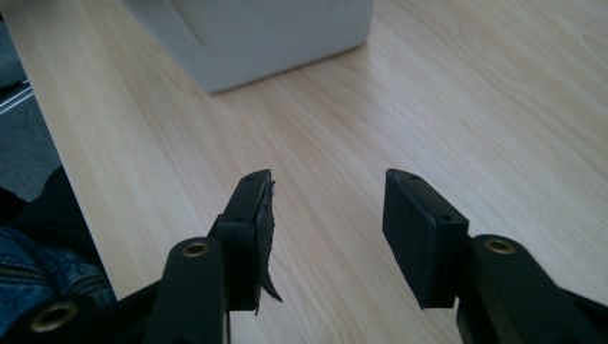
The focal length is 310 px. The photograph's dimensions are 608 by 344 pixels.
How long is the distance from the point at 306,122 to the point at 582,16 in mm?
239

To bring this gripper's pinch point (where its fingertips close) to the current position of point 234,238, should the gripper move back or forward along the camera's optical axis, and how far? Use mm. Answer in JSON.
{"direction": "back", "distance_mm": 40}

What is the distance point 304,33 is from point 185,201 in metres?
0.160

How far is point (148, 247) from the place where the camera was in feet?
0.787

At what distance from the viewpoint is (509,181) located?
219 mm

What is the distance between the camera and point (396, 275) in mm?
209

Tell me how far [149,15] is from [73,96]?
176mm

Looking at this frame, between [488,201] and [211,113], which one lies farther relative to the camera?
[211,113]

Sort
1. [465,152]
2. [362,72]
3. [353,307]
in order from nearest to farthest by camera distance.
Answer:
[353,307] < [465,152] < [362,72]

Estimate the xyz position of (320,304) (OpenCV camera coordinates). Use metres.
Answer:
(0.011, 0.090, 0.210)

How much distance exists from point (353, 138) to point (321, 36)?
8.3 centimetres

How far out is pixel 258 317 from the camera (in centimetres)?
21.3

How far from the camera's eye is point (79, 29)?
328mm

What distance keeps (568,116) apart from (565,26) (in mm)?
83

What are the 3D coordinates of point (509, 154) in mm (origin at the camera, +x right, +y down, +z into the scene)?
(150, -13, 225)

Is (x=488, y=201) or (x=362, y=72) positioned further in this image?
(x=362, y=72)

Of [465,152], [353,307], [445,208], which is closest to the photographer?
[445,208]

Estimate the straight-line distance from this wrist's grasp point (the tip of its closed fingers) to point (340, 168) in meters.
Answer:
0.128

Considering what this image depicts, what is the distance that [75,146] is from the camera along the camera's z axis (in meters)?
0.280

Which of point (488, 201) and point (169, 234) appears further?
point (169, 234)

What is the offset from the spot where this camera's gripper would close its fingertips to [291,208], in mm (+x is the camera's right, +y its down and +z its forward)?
(-18, 21, 122)

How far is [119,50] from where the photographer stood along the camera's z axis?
1.017 ft

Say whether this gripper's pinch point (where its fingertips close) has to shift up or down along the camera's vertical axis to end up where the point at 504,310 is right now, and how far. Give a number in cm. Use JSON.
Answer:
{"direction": "down", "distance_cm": 1.7}

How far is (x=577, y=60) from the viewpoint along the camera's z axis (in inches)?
9.45

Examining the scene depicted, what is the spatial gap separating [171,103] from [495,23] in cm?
28.9

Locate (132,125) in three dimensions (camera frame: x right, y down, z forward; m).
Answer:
(-0.153, -0.042, 0.278)

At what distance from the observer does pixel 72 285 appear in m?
0.276
